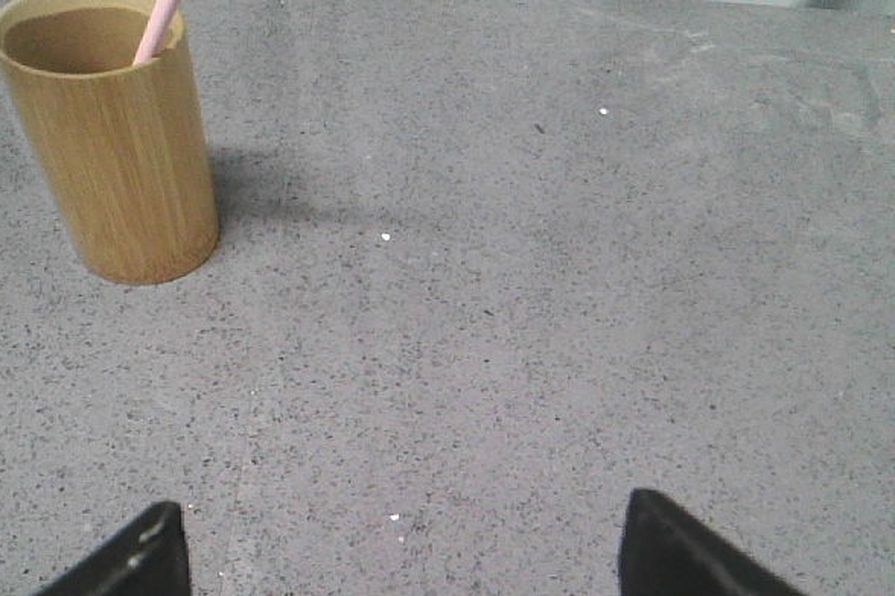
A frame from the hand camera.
How far ahead, along the approach direction, is the bamboo cup from the gripper fingers (centimeters)? roughly 24.1 cm
Sideways move to line up with the bamboo cup, please. I need it in centimeters. left 13.1 cm
Teleop check: in the wrist view, should I jog up or down to line up with the bamboo cup, and how far (centimeters)? up 4.6 cm
